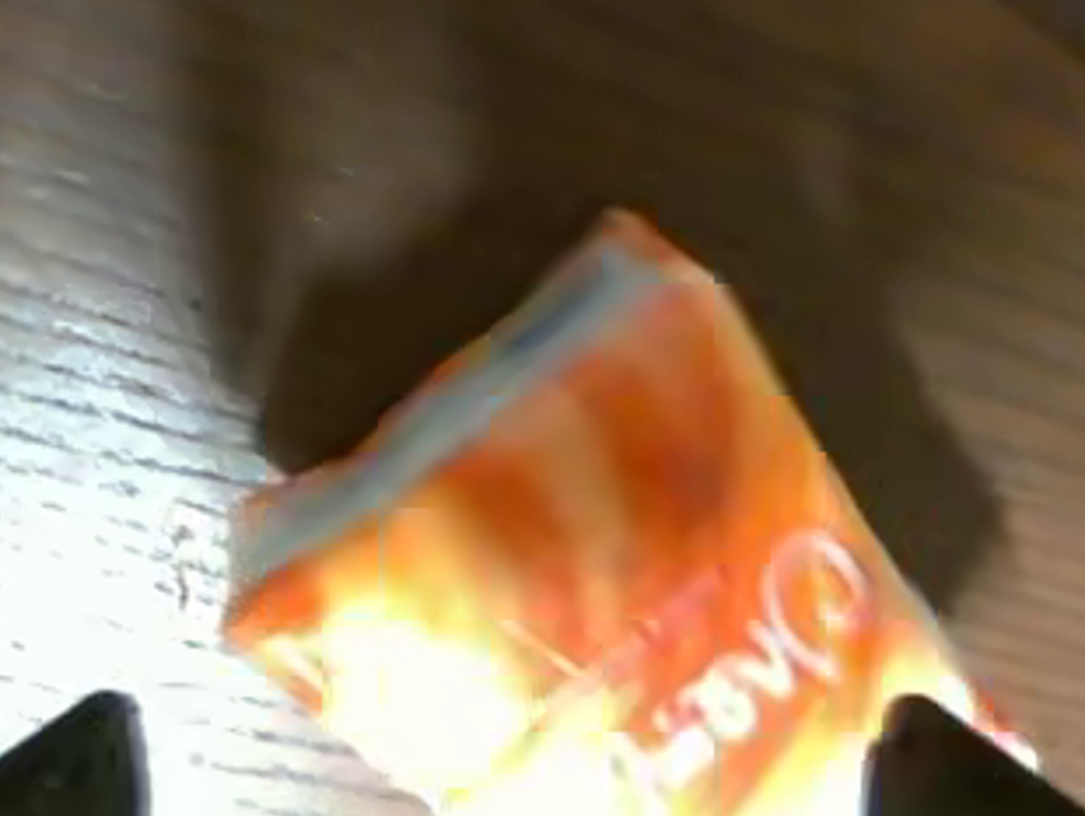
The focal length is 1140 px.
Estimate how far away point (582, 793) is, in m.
0.100
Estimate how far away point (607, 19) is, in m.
0.111
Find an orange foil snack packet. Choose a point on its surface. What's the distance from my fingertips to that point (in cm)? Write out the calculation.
Where the fingertips would meet: pixel (486, 757), depth ≈ 9.5 cm
Orange foil snack packet: pixel (586, 611), depth ≈ 9.4 cm
Forward = object depth - fingertip depth = 9.4 - 9.5 = -0.1 cm
Right of the fingertips ≈ 0.8 cm
Down from the fingertips ≈ -1.3 cm
Straight-line distance = sqrt(forward^2 + right^2 + down^2) = sqrt((-0.1)^2 + 0.8^2 + (-1.3)^2) = 1.5 cm
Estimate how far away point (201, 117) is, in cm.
11.0
